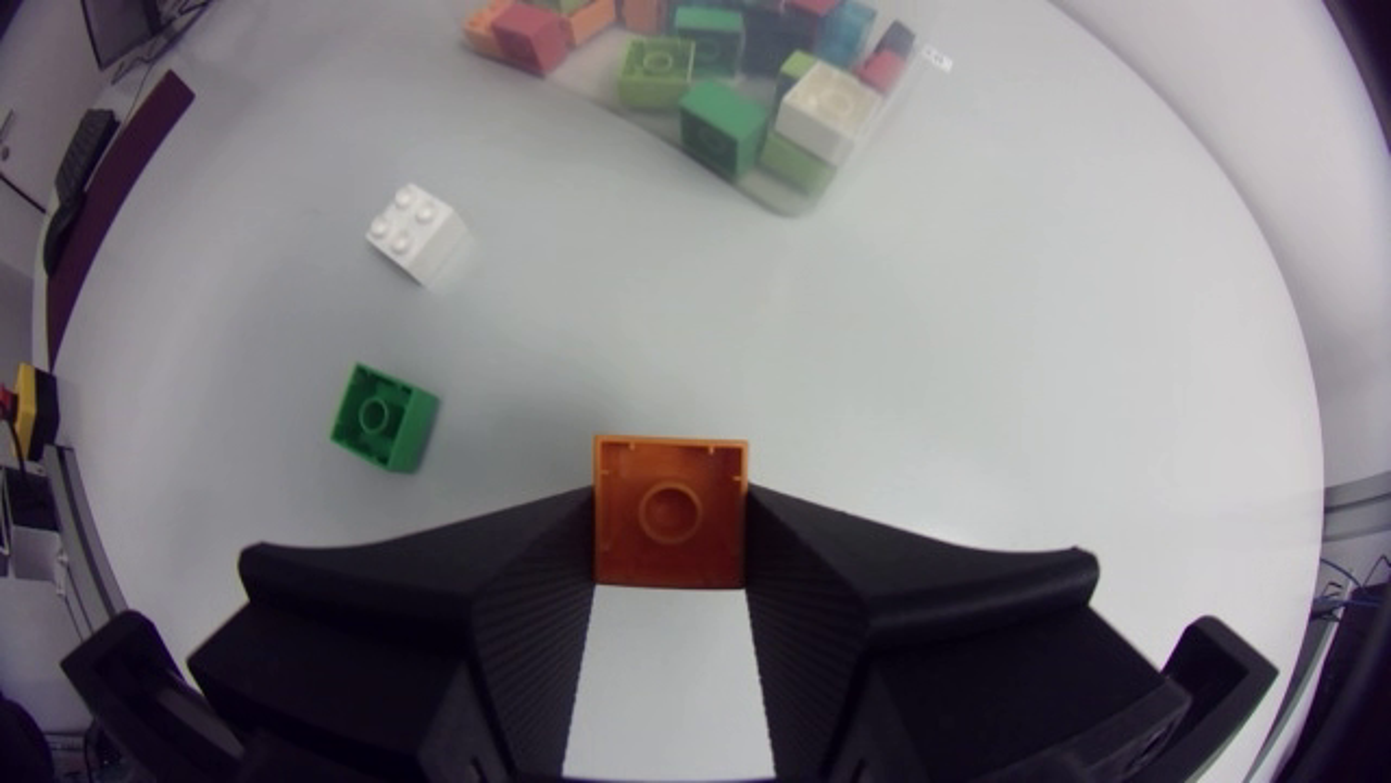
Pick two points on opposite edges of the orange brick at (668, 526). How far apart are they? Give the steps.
Real size ≈ 3.0 cm
Edges: (667, 587), (671, 441)
Size in the image = √((671 - 667)² + (587 - 441)²) = 146 px
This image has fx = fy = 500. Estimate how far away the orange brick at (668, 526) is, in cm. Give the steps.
Depth = focal length × real size / size in the image = 500 × 3.0 / 146 = 10.3 cm
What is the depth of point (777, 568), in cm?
7.2
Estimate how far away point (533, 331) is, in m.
0.18
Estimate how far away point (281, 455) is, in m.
0.17
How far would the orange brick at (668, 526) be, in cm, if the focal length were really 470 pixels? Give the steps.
Depth = focal length × real size / size in the image = 470 × 3.0 / 146 = 9.7 cm
